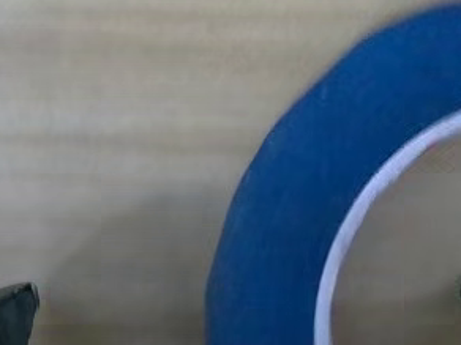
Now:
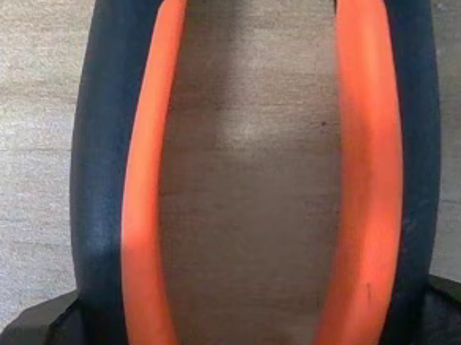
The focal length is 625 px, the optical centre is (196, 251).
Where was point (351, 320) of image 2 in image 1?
out of view
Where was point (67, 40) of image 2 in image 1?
out of view
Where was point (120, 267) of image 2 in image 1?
out of view
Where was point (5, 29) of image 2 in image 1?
out of view
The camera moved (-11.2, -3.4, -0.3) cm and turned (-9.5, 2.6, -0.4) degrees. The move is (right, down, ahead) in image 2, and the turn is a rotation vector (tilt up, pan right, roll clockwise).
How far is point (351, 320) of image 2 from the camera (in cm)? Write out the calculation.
Match in image 1: out of view, so can't triangulate
Depth by eye ≈ 8.6 cm
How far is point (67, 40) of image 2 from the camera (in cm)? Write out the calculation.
Match in image 1: out of view, so can't triangulate
Depth by eye ≈ 10.4 cm
